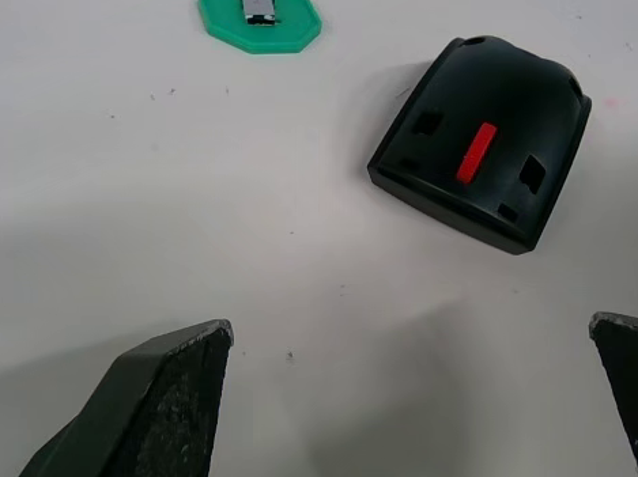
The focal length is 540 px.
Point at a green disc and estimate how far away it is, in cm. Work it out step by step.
Pixel: (297, 29)
Opposite edges: (202, 16), (319, 16)
Size in the image = 319 - 202 = 117 px
Physical size: about 4.5 cm
Distance from the camera = focal length * physical size / size in the image = 540 * 4.5 / 117 = 20.8 cm
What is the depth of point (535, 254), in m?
0.174
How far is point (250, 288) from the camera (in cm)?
14.3
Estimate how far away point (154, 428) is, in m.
0.066
